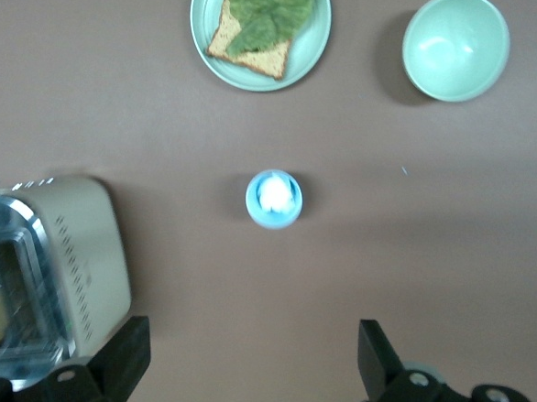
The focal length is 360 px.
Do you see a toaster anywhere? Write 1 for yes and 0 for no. 1
